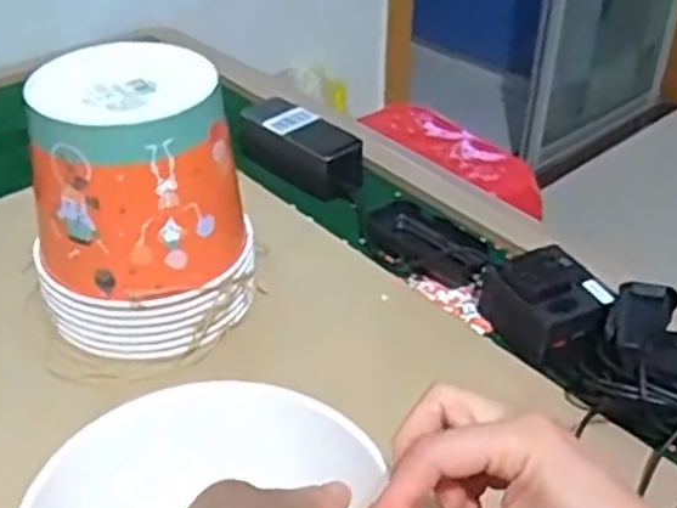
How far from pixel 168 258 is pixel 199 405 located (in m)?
0.20

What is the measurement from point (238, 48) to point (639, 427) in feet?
4.56

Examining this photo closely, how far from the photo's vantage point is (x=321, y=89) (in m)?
1.42

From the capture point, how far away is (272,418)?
0.41m

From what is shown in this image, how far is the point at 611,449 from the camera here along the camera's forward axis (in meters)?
0.59

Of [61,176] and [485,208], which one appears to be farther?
[485,208]

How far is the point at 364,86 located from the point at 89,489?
149.2 cm

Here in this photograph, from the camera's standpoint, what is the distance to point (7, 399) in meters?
0.61

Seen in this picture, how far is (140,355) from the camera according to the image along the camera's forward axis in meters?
0.63

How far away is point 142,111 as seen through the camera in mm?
575

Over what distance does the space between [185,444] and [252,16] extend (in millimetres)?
1469

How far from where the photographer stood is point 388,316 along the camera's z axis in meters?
0.68

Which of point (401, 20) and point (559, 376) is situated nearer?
point (559, 376)

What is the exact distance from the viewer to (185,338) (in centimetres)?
63.1

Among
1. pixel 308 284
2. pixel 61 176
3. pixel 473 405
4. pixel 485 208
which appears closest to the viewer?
pixel 473 405

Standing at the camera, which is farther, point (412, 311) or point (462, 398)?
point (412, 311)

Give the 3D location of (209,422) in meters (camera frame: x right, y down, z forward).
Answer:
(-0.061, 0.080, 0.410)

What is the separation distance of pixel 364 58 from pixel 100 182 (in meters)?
1.27

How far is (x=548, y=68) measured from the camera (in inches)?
90.67

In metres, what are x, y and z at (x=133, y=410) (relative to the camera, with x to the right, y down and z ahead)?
(-0.097, 0.074, 0.407)

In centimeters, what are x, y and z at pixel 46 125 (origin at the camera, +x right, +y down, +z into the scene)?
(-18.7, -8.2, 55.0)

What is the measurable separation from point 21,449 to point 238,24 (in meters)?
1.33

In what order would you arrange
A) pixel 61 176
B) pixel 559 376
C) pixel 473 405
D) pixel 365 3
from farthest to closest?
pixel 365 3 → pixel 559 376 → pixel 61 176 → pixel 473 405
